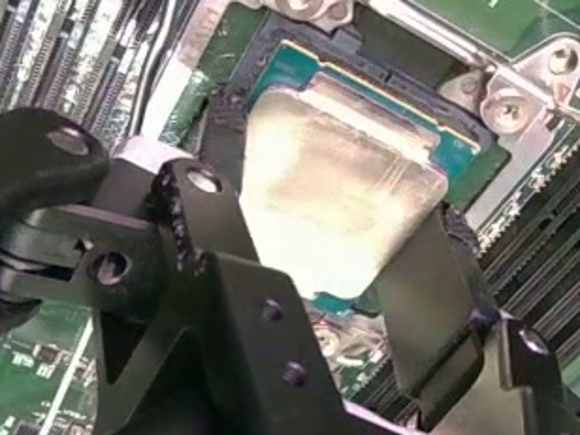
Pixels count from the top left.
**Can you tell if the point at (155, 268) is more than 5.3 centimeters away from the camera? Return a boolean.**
true

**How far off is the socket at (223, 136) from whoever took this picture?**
13.1 centimeters

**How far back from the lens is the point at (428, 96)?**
14.5 centimeters

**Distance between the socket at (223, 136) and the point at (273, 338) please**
5.7 centimeters

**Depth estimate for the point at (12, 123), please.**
10.0 centimeters

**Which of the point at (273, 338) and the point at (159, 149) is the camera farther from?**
the point at (159, 149)

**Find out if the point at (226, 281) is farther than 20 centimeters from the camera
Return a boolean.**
false

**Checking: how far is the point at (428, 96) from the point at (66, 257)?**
7.8 centimeters

